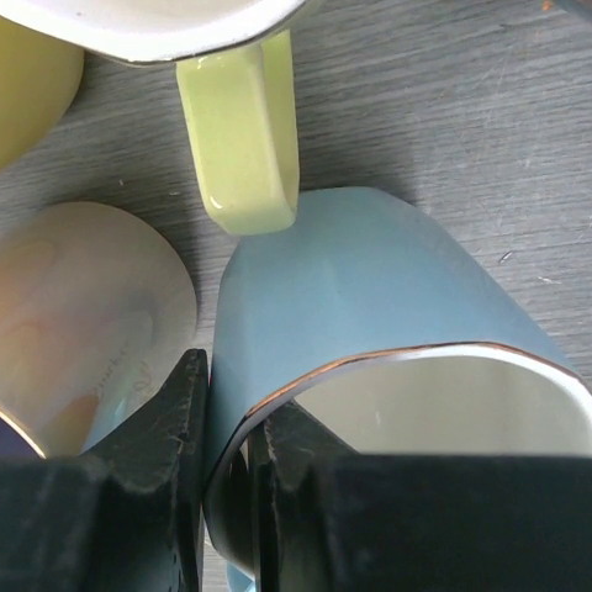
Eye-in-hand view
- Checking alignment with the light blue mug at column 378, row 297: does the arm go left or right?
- right
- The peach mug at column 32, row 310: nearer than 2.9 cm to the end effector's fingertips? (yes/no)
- no
